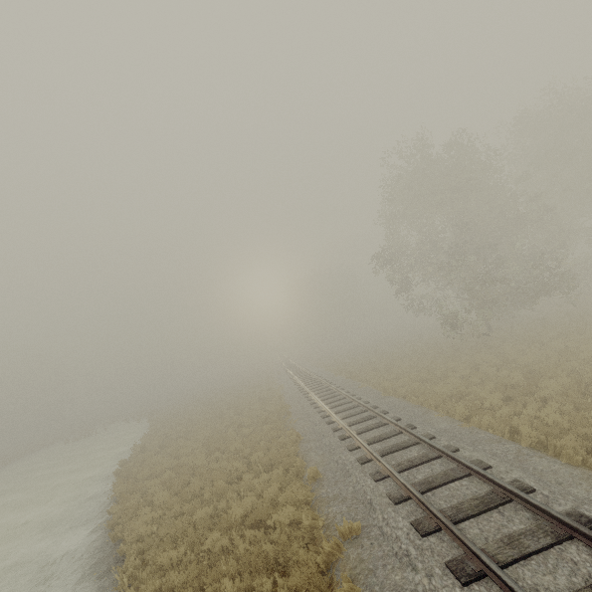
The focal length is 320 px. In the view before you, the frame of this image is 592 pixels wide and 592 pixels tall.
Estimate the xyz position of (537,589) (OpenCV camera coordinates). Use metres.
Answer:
(3.31, 4.02, 4.41)

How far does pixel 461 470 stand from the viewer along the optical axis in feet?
25.2

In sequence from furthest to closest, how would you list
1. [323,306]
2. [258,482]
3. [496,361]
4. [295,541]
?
[323,306], [496,361], [258,482], [295,541]

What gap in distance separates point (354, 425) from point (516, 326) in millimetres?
21892

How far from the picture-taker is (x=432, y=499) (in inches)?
275

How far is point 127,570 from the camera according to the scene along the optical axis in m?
8.44

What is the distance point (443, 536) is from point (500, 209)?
27425 millimetres

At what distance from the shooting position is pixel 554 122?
86.2ft

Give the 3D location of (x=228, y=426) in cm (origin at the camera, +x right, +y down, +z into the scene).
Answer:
(-450, 870, 2125)

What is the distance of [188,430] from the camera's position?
23.3 meters

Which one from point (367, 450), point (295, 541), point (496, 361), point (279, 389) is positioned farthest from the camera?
point (279, 389)

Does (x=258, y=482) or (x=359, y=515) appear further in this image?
(x=258, y=482)

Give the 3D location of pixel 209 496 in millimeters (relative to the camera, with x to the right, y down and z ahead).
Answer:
(-2982, 6939, 11022)

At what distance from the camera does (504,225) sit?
25651 millimetres

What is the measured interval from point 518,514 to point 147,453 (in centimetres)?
1972

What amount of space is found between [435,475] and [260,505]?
5385 millimetres

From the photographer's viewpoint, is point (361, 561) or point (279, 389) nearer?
point (361, 561)

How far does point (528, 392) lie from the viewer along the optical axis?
11967mm

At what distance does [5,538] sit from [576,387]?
2509 centimetres

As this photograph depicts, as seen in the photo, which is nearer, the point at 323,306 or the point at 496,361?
the point at 496,361

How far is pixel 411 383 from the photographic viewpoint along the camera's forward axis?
58.5 feet

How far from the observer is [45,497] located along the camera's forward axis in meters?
19.9
